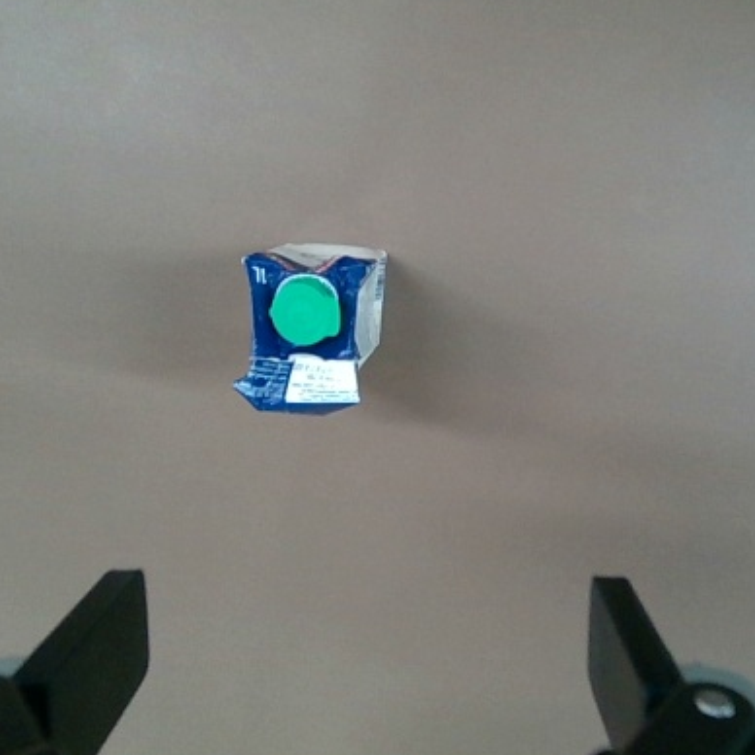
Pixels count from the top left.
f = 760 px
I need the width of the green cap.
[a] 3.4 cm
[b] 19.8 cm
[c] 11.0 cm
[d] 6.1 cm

[a] 3.4 cm

